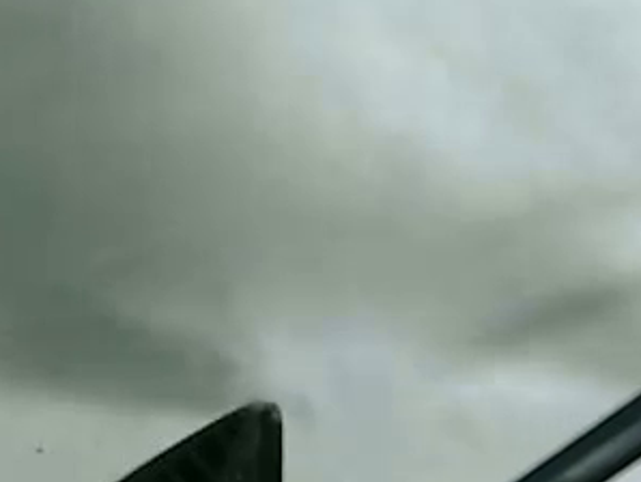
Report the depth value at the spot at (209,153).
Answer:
14.7 centimeters
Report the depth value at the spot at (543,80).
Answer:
13.6 centimeters
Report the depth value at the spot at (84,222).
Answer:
15.7 centimeters
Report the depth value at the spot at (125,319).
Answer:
17.1 centimeters
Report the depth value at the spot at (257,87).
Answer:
13.9 centimeters
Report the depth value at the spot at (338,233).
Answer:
15.6 centimeters
